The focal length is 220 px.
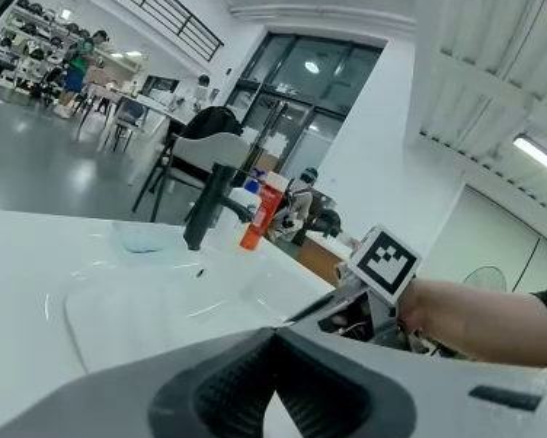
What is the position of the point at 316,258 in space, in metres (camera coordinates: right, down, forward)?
(0.286, 0.262, 1.439)

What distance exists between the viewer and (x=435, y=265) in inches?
125.77

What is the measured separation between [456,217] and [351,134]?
2404 millimetres

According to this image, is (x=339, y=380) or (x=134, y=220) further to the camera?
(x=134, y=220)

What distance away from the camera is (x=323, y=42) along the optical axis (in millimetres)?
4694

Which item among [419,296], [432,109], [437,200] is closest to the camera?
[419,296]

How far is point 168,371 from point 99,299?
0.21 metres

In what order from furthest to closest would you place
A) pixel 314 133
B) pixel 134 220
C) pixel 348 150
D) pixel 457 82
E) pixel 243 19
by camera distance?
pixel 243 19 > pixel 314 133 > pixel 348 150 > pixel 457 82 > pixel 134 220

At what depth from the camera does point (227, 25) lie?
5.36m

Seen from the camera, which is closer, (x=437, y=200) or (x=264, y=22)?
(x=437, y=200)

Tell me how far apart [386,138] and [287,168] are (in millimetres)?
2156

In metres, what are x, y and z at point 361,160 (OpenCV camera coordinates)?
(1.622, -1.074, 3.840)

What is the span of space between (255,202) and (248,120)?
5.57 metres

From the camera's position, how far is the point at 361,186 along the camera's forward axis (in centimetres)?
381.3

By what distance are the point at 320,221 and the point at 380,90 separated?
303.8 cm

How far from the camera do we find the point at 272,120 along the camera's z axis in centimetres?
509.6

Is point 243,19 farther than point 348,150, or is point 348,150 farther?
point 243,19

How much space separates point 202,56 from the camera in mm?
5441

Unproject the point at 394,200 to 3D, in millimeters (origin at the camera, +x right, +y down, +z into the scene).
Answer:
(2105, -329, 3543)

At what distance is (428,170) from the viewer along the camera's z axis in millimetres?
3319

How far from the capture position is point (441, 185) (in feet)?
10.54

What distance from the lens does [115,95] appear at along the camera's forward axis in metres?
2.63

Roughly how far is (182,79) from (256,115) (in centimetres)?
308.8
